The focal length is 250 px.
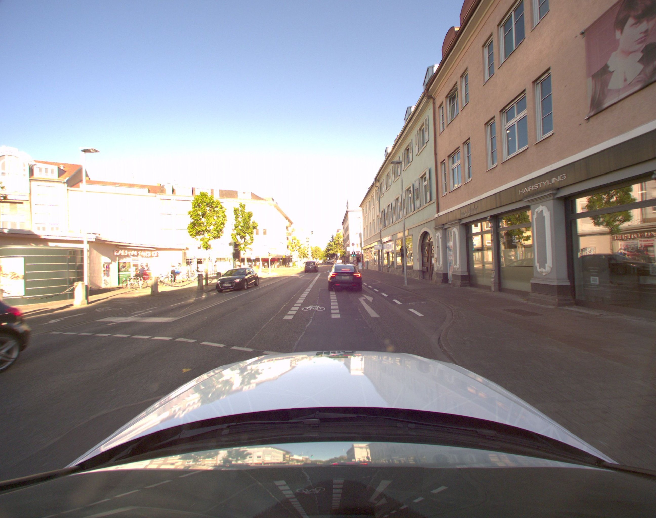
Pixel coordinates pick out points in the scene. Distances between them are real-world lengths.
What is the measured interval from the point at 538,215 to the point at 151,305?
15.8 m

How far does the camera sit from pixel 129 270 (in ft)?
74.8

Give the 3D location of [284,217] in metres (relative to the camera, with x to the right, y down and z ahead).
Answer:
(-15.27, -12.53, 78.68)

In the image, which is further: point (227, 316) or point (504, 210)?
point (504, 210)

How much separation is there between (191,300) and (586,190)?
1547 cm

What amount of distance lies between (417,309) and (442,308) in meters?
0.72

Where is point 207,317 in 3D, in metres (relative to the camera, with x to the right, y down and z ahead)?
(-3.74, 1.78, 7.33)

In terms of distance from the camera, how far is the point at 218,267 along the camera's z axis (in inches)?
2189

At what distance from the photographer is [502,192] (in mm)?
8842

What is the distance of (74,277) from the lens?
12.7 m

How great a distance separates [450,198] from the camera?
12732 millimetres

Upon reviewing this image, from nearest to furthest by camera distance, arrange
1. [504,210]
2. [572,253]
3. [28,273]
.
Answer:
1. [572,253]
2. [504,210]
3. [28,273]

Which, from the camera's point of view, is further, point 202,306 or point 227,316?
point 202,306

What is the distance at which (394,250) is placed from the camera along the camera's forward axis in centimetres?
2384

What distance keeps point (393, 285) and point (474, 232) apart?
5.34 metres

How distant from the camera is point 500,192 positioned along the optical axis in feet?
29.2

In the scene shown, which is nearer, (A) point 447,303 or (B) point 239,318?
(B) point 239,318

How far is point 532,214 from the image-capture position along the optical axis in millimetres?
7646

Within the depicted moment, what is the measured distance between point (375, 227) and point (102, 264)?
27.7 meters

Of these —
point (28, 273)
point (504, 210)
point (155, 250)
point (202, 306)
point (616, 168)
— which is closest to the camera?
point (616, 168)

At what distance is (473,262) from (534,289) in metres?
4.39

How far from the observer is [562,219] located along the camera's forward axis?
6967 mm

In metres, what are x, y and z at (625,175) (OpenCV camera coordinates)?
(6.33, -1.75, 5.31)
